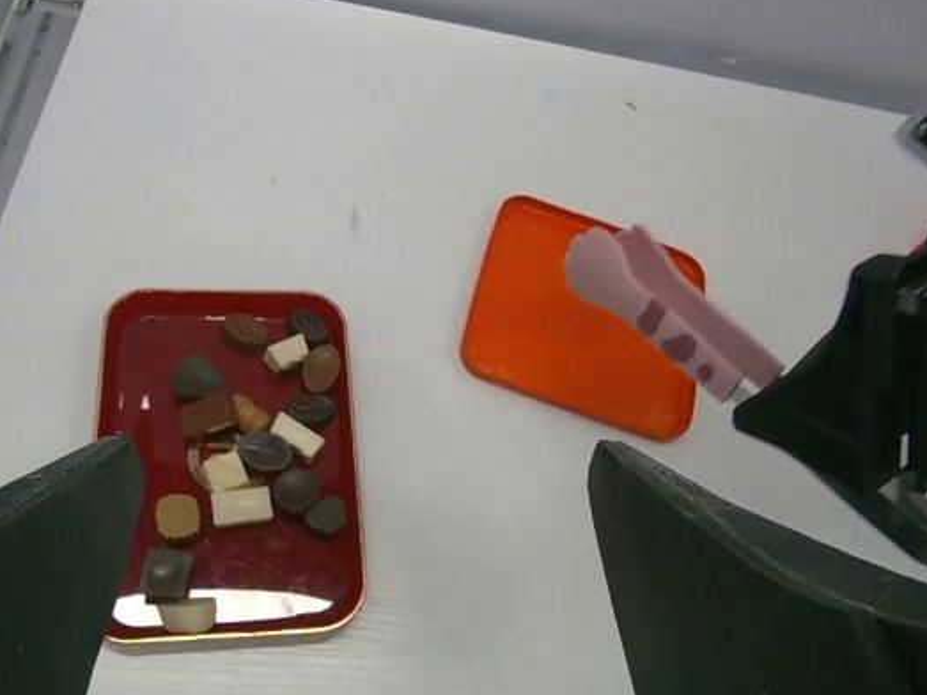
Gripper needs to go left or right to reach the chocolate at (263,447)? Left.
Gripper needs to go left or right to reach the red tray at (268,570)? Left.
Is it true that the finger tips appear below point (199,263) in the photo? Yes.
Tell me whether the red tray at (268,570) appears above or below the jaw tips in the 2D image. In the 2D image, the red tray at (268,570) is below the jaw tips.
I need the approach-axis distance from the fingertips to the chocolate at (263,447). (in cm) It's 19.1 centimeters.
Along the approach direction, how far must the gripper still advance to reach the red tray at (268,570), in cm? Looks like 12.2 centimeters.
